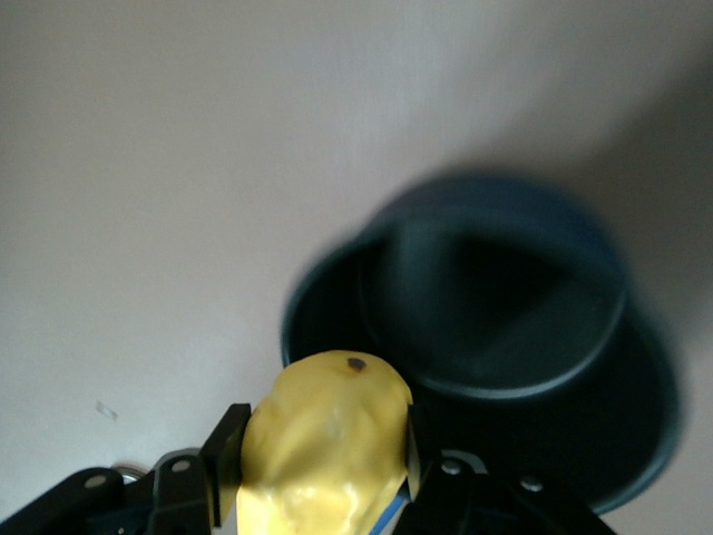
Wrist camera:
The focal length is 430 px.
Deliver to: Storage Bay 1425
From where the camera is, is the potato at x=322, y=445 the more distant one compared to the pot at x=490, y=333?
no
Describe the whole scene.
A black gripper at the bottom of the view holds a lumpy, shiny yellow object with a dark spot on it. Just beyond it is a dark, round, hollow container, somewhat out of focus. Both are seen against a plain pale surface with a soft shadow on the right.
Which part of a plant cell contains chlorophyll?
The chloroplast
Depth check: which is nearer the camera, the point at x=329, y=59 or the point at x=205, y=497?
point at x=205, y=497
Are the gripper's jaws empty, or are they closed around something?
The jaws are closed around a lumpy yellow object.
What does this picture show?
A black gripper holds a lumpy yellow object beside a dark round container on a pale surface.
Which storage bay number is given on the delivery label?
Bay 1425
